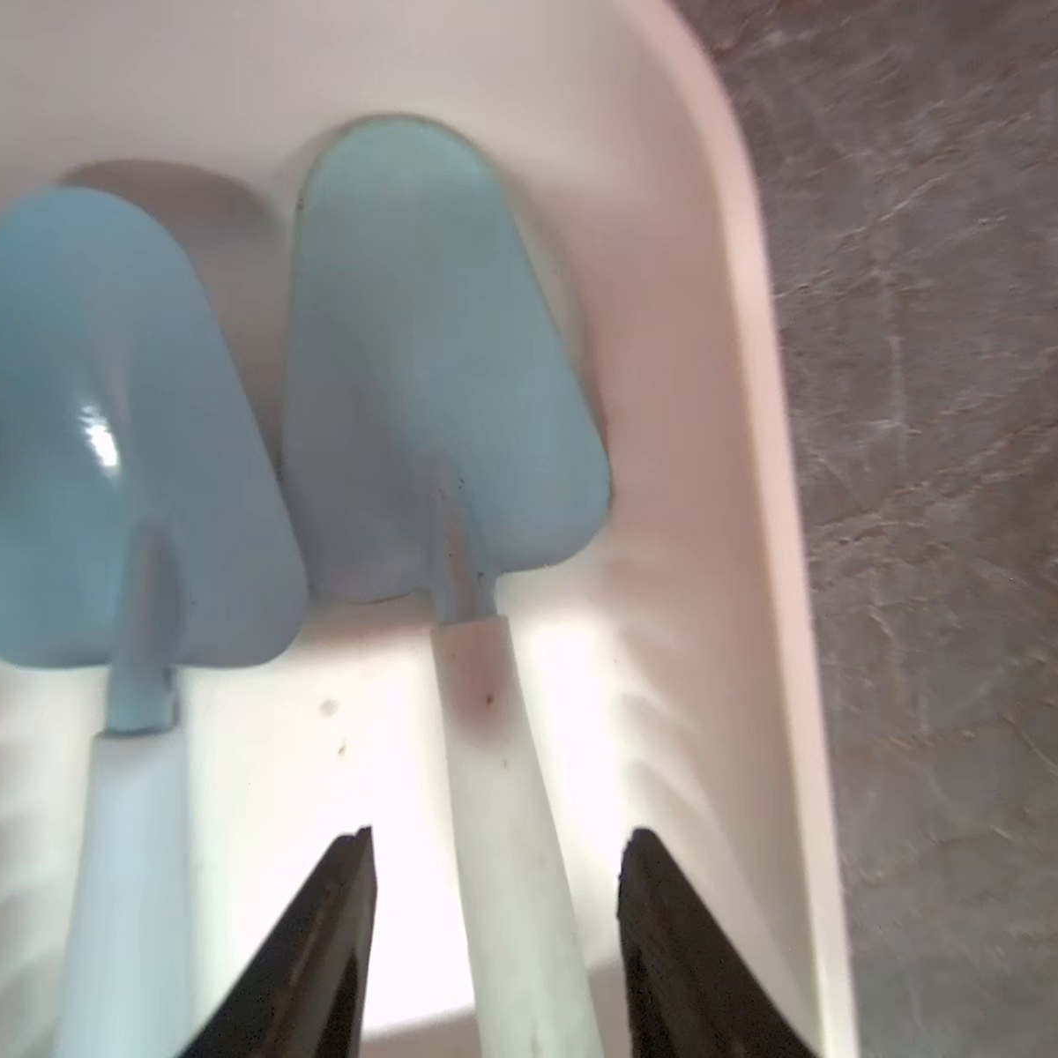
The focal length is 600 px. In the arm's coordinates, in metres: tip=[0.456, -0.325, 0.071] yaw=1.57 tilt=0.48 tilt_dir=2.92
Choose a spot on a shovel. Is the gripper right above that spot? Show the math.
Shovel: at (126, 556)
Spot straight below the gripper: (477, 779)
Error right in the image ~ -0.074 m
Error up in the image ~ 0.044 m
Image right, in the arm's axes = (cos(yaw), sin(yaw)) = (cos(1.57), sin(1.57)) = (0.001, 1.000)
Image up, in the arm's axes = (-sin(yaw), cos(yaw)) = (-1.000, 0.001)
Move = error right * image right + error up * image up = -0.074 * (0.001, 1.000) + 0.044 * (-1.000, 0.001) = (-0.044, -0.074) m
New position = tip + move = (0.456, -0.325) + (-0.044, -0.074) = (0.412, -0.399) m
Distance to move = sqrt((-0.044)**2 + (-0.074)**2) = 0.086 m
Lined up (within 0.02 m)? 0.086 >= 0.02, so no
